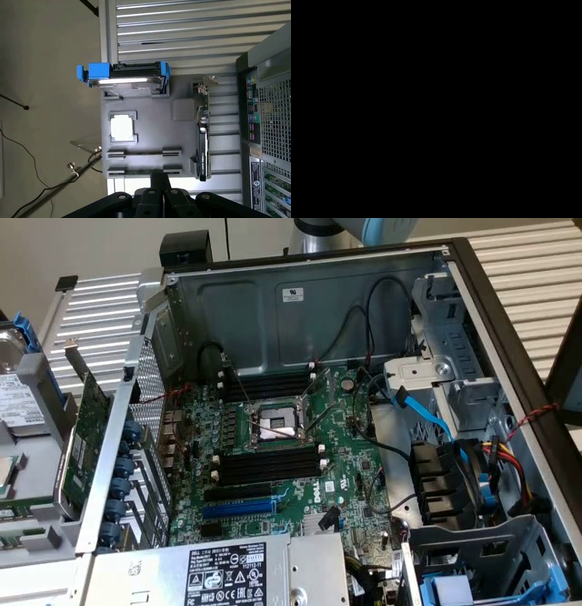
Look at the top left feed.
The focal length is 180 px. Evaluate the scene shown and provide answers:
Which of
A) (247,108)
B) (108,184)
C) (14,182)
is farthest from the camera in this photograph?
(14,182)

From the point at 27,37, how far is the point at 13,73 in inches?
11.31

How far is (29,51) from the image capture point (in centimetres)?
131.0

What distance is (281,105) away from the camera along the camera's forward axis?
0.827 ft

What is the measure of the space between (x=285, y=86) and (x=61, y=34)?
142.8 centimetres

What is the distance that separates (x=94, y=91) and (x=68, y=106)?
8.38 inches

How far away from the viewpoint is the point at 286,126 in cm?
24.2

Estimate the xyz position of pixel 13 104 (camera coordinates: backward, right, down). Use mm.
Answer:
(-1297, -965, -50)

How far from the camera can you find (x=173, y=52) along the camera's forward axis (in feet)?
1.24

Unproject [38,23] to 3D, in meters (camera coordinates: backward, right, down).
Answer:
(-1.317, -0.791, -0.654)

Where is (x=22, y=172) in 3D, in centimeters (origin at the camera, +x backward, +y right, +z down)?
(-127.2, -87.9, 44.1)

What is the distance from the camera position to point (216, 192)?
36.0 cm

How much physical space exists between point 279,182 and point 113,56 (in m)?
0.38

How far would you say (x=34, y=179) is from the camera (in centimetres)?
126.4

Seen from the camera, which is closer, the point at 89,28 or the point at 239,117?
the point at 239,117

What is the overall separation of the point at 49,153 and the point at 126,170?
3.671ft

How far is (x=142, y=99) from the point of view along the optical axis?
14.51 inches

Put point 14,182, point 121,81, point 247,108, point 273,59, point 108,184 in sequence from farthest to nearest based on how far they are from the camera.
point 14,182 > point 108,184 > point 247,108 > point 273,59 > point 121,81

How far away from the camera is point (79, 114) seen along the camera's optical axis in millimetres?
1256

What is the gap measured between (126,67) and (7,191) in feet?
5.14

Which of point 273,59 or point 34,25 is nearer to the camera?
point 273,59

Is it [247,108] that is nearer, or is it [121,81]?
[121,81]

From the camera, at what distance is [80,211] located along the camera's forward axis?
87mm
